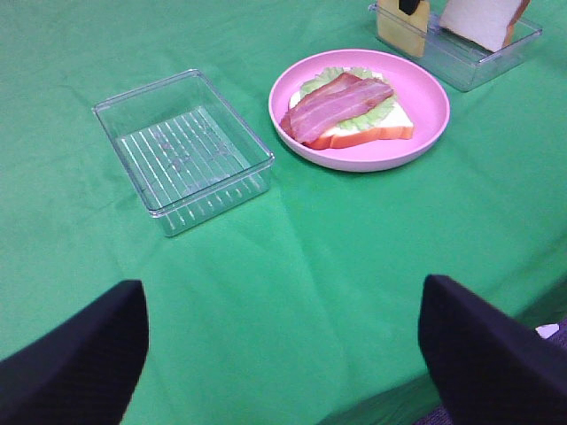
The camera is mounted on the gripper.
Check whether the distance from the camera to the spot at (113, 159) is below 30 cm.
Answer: No
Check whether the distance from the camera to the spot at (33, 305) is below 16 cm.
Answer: No
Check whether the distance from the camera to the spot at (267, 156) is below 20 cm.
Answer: No
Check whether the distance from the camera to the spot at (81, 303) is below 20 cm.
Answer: No
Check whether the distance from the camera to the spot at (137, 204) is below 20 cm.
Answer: No
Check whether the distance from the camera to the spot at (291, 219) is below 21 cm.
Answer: No
